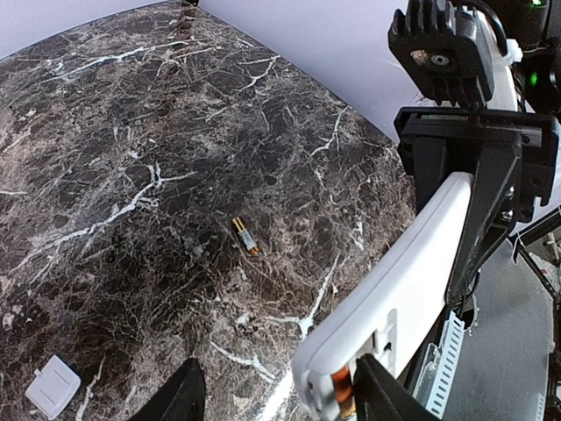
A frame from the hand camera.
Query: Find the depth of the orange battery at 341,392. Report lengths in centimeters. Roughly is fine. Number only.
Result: 8
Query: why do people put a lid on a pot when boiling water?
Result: it traps the heat so the water boils faster.
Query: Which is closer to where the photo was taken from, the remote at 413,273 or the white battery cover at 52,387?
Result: remote
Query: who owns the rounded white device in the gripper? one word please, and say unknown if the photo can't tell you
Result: unknown
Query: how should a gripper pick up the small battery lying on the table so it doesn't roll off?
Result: gently, pinching across its sides
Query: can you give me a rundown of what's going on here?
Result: a black robot gripper is holding a rounded white device over a dark, white-veined marble surface. a small battery and a little white square piece are lying on the surface. two dark fingertips poke in at the bottom edge of the view.
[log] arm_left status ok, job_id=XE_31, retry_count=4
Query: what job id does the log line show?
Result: XE_31
